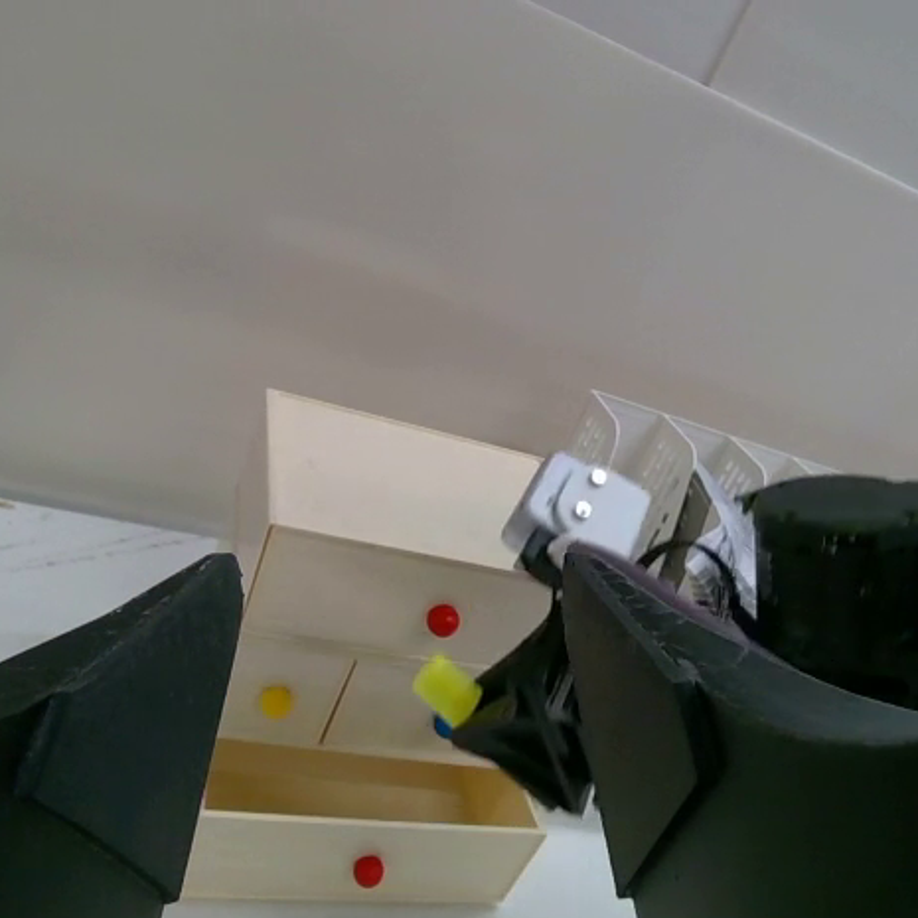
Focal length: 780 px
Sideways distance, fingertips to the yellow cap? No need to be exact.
Seen from the wrist camera, the yellow cap is offset from the fingertips by 16 millimetres right.
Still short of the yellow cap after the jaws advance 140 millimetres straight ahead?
no
